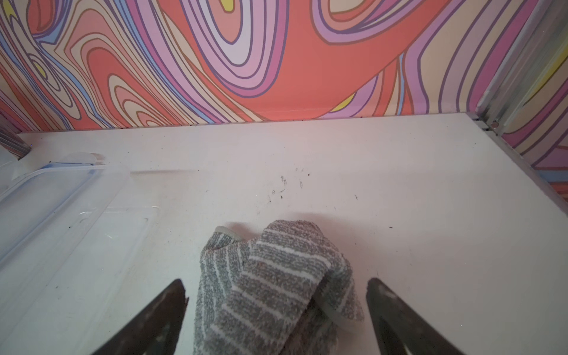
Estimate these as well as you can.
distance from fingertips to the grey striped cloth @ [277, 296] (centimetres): 4.6
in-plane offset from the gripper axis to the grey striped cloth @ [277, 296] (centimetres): right by 0.1; down by 3.9
